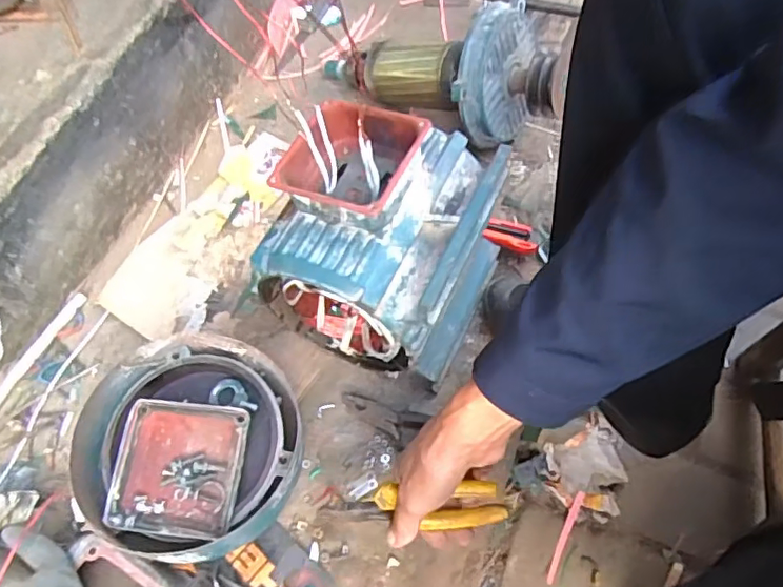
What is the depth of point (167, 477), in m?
0.508
